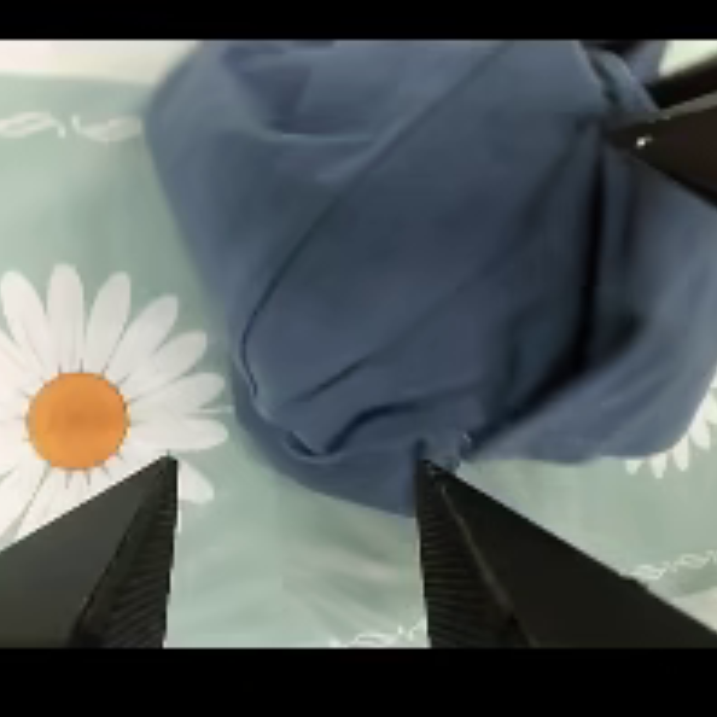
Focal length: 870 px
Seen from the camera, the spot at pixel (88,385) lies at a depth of 323 millimeters.
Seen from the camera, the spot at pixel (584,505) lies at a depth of 452 millimeters.
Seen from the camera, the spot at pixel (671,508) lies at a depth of 484 millimeters.
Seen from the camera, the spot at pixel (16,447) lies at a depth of 309 millimeters.
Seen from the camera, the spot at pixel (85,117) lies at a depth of 323 millimeters.
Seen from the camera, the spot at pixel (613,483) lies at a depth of 462 millimeters.
